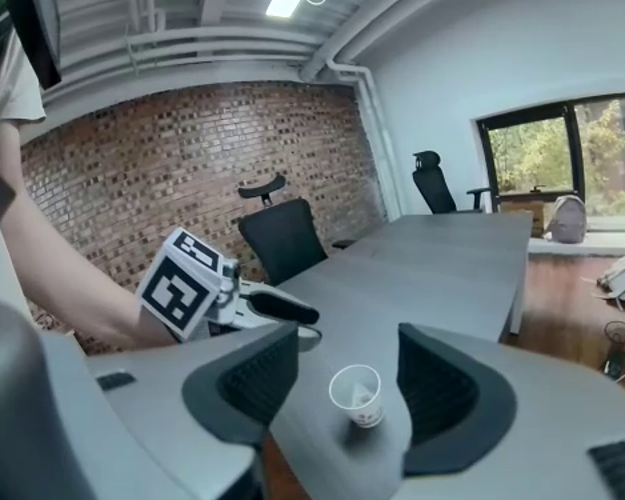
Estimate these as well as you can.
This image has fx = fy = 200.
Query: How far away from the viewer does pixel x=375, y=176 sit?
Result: 244.7 cm
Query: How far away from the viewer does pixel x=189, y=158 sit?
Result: 152.2 cm
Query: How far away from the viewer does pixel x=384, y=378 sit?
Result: 34.4 cm
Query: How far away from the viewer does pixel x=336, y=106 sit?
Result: 208.4 cm
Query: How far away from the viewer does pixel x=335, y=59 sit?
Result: 157.6 cm
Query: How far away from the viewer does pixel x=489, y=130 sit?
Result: 128.4 cm
